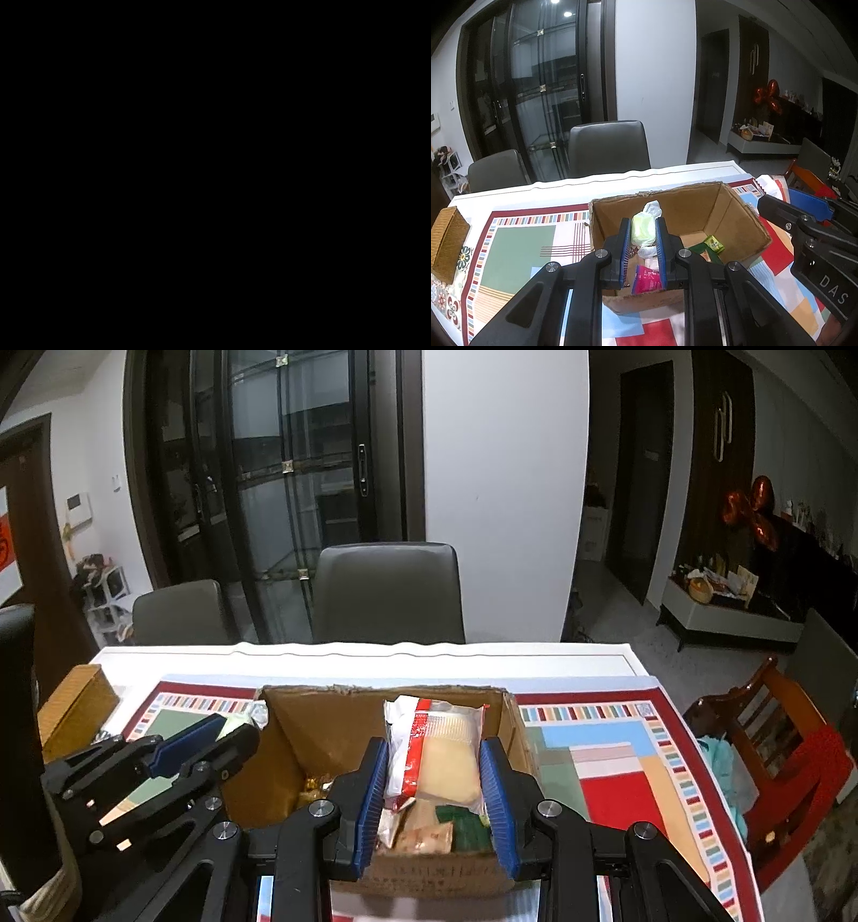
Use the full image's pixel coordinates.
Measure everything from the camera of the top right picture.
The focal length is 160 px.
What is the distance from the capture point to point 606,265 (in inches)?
2.89

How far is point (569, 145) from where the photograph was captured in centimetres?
71.3

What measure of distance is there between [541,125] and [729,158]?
7.853ft

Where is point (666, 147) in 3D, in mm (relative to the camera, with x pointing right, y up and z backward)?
(195, 275, -1331)

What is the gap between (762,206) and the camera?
9.8cm

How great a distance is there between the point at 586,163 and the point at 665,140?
744 mm

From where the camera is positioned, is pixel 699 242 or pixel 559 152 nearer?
pixel 699 242

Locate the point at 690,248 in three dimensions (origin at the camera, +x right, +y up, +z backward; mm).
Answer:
(93, -133, -296)

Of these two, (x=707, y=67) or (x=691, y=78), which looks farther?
(x=707, y=67)

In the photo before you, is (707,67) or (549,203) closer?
(549,203)

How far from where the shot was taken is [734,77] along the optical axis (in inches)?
68.54

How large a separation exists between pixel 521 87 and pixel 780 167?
11.339 feet

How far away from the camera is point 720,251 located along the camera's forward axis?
281 mm

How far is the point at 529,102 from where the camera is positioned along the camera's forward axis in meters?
0.980

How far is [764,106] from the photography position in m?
1.810

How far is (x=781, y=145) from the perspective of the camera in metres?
1.937

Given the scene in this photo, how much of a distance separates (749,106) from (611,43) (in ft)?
7.002
